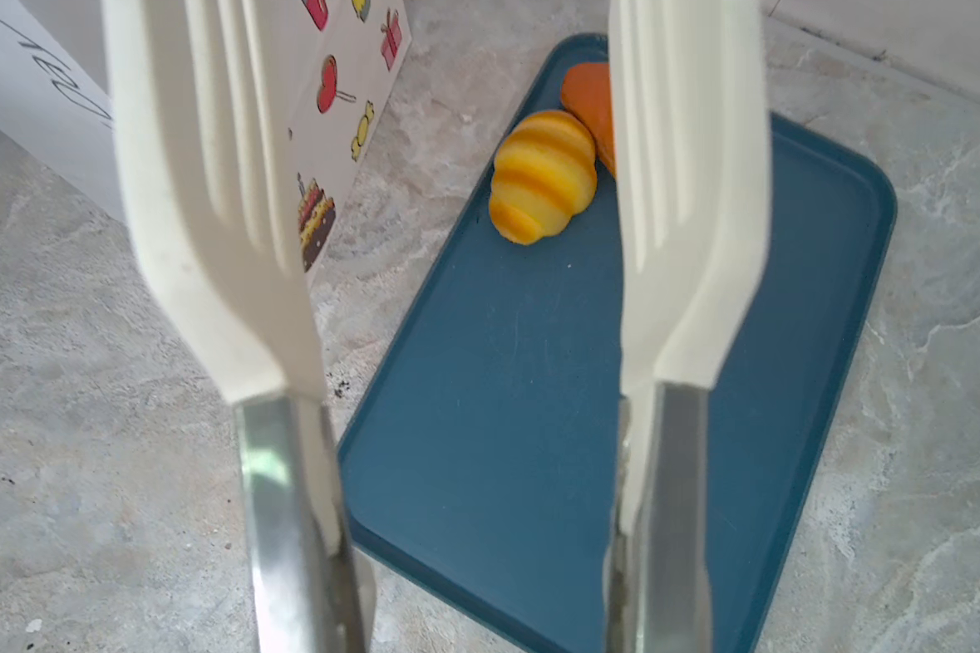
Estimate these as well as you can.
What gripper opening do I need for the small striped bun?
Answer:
6.7 centimeters.
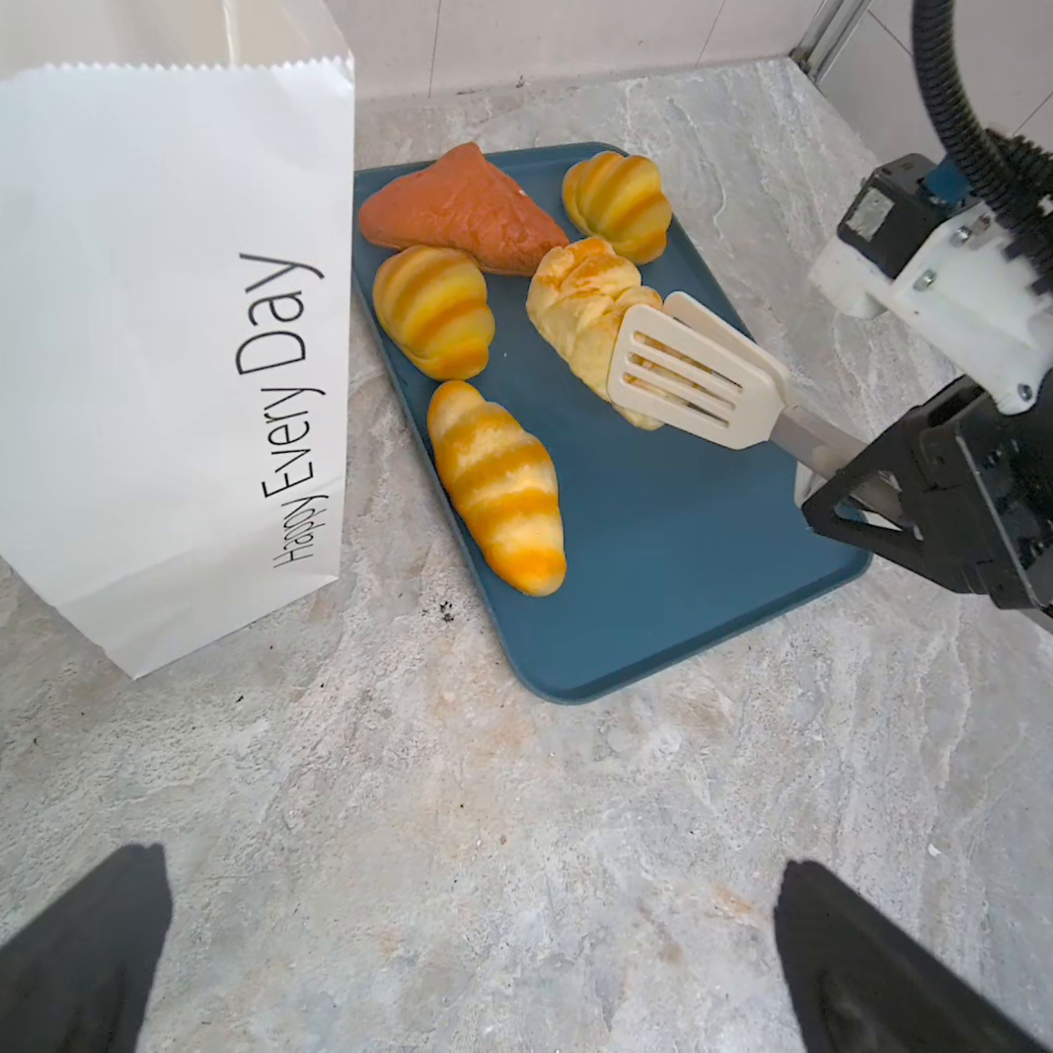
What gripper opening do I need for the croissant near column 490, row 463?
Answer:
6.1 centimeters.
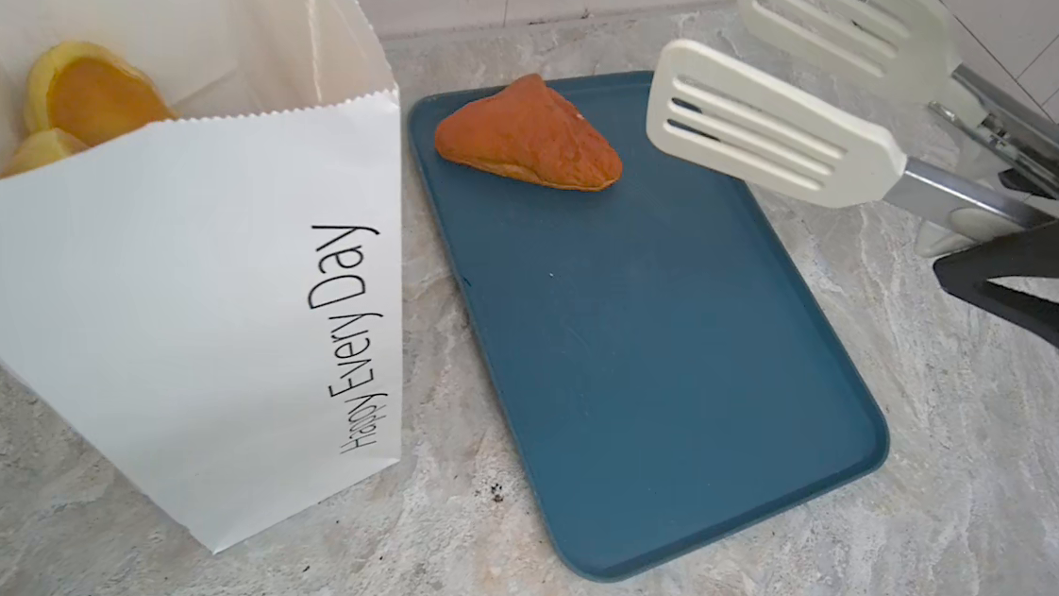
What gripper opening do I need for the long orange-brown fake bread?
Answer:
7.4 centimeters.
